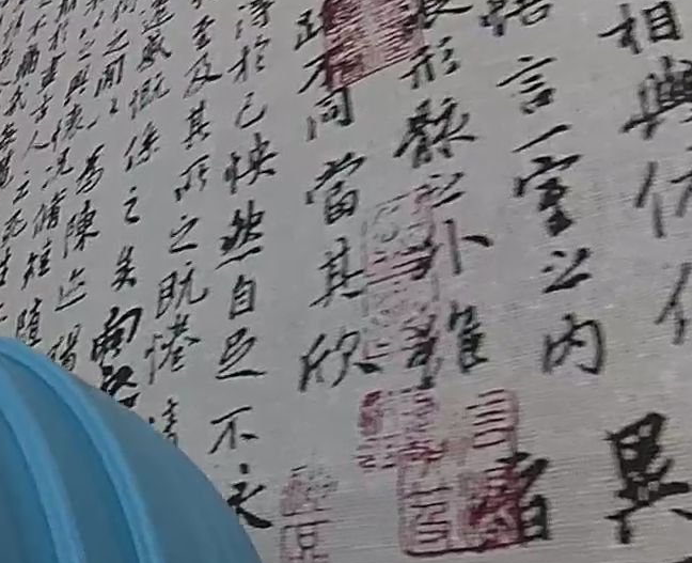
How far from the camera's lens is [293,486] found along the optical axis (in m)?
0.205

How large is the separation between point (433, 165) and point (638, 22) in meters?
0.075

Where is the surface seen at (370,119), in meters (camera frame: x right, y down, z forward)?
(0.009, -0.052, 0.250)

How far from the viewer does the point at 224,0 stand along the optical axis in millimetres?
333

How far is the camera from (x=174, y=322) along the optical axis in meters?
0.261

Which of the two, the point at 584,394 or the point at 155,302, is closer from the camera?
the point at 584,394

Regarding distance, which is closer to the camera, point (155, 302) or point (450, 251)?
point (450, 251)

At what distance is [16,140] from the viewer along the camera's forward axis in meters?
0.401

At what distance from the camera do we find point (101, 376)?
0.888 feet

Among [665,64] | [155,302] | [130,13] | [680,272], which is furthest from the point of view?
[130,13]

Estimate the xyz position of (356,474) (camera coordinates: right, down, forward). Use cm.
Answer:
(0.3, 4.8, 19.7)

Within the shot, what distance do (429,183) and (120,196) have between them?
0.475ft

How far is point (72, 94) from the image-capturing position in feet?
1.256

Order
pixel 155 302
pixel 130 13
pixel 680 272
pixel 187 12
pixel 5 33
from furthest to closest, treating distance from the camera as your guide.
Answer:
pixel 5 33, pixel 130 13, pixel 187 12, pixel 155 302, pixel 680 272

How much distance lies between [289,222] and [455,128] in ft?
0.198

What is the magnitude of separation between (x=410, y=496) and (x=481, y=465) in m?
0.019

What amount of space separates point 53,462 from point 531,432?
0.376 feet

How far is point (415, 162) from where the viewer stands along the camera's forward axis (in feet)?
0.758

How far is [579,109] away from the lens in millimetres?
207

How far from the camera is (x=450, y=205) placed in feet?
0.712

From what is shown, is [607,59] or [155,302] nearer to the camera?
[607,59]

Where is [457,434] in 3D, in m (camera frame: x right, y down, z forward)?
(0.027, 0.035, 0.186)

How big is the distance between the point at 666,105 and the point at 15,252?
0.284m
